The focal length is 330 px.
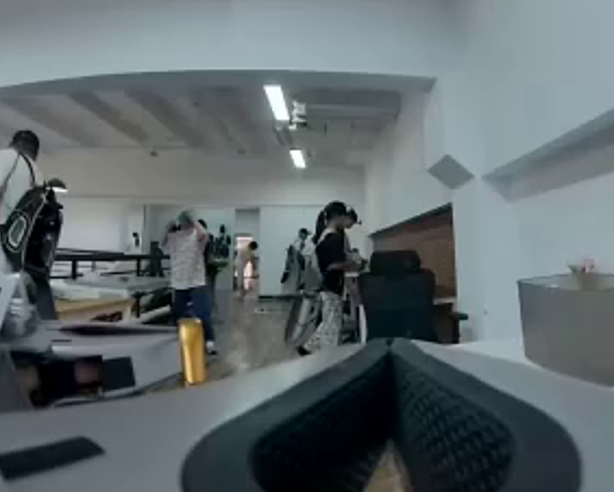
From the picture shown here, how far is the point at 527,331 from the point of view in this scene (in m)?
0.819

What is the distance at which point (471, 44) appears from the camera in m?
1.500

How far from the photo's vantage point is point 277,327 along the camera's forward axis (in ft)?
15.520

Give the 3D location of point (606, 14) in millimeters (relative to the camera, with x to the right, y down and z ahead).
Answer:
(857, -662, 546)

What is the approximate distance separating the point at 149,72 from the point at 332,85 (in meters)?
1.171

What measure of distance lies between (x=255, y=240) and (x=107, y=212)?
126.32 inches

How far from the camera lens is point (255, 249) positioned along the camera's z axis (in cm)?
637.8

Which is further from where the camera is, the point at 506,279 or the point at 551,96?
the point at 506,279

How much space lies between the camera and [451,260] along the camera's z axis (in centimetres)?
257.1

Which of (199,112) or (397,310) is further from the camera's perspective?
(199,112)

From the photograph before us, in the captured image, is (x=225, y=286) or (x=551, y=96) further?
(x=225, y=286)

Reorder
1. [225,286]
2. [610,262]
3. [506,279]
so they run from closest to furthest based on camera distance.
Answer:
1. [610,262]
2. [506,279]
3. [225,286]

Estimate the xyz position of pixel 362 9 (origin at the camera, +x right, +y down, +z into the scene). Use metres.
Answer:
(0.292, -1.491, 1.727)

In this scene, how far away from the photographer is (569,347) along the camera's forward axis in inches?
24.67

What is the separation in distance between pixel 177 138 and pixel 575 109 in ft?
20.838

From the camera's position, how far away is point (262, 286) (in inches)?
245.16

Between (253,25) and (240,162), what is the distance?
4.649 meters

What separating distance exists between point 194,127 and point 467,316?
5.794m

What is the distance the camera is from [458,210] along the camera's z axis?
74.11 inches

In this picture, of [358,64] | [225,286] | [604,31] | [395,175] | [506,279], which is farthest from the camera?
[225,286]

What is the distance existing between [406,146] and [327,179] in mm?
2778

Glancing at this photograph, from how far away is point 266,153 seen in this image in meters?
6.257

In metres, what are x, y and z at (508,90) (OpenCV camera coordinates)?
(0.906, -0.700, 1.193)
